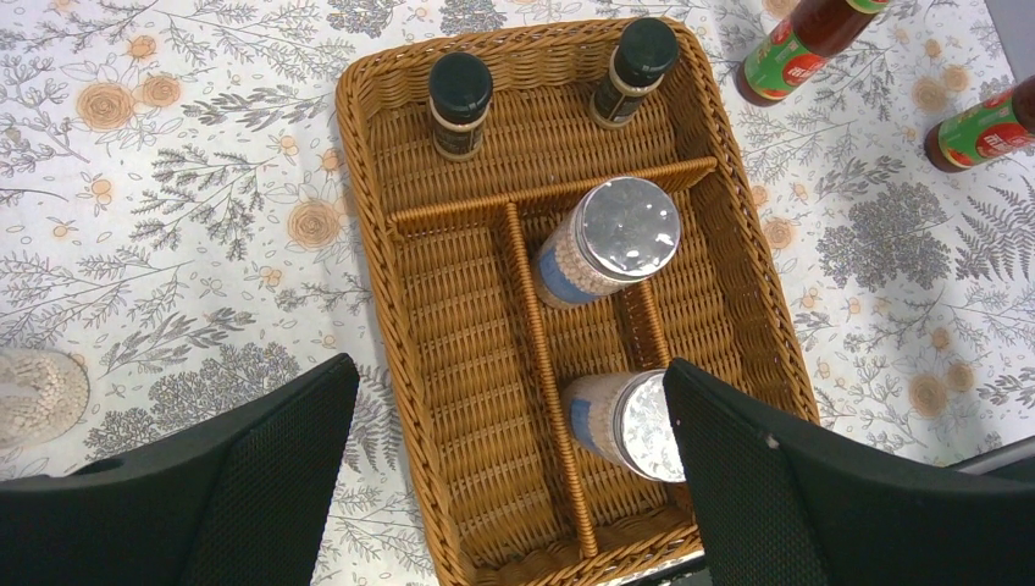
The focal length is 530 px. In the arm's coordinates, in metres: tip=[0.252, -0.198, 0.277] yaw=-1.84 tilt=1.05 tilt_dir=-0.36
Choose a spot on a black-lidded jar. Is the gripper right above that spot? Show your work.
Black-lidded jar: at (645, 55)
Going straight down, the gripper lands at: (459, 378)
Offset right in the picture ≈ 0.111 m
Offset up in the picture ≈ 0.214 m
Picture right, in the arm's axes = (cos(yaw), sin(yaw)) = (cos(-1.84), sin(-1.84)) = (-0.266, -0.964)
Picture up, in the arm's axes = (-sin(yaw), cos(yaw)) = (0.964, -0.266)
Move = offset right × picture right + offset up × picture up = 0.111 × (-0.266, -0.964) + 0.214 × (0.964, -0.266) = (0.177, -0.164) m
Target = tip + move = (0.252, -0.198) + (0.177, -0.164) = (0.429, -0.362) m
Length of the move = √(0.177² + (-0.164)²) = 0.241 m
Lined up (within 0.02 m)? 0.241 ≥ 0.02, so no
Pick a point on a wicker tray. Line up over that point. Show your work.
Wicker tray: at (541, 518)
Going straight down, the gripper lands at: (459, 378)
Offset right in the picture ≈ 0.064 m
Offset up in the picture ≈ -0.106 m
Picture right, in the arm's axes = (cos(yaw), sin(yaw)) = (cos(-1.84), sin(-1.84)) = (-0.266, -0.964)
Picture up, in the arm's axes = (-sin(yaw), cos(yaw)) = (0.964, -0.266)
Move = offset right × picture right + offset up × picture up = 0.064 × (-0.266, -0.964) + (-0.106) × (0.964, -0.266) = (-0.119, -0.034) m
Target = tip + move = (0.252, -0.198) + (-0.119, -0.034) = (0.133, -0.232) m
Length of the move = √((-0.119)² + (-0.034)²) = 0.124 m
Lined up already (within 0.02 m)? 0.124 ≥ 0.02, so no
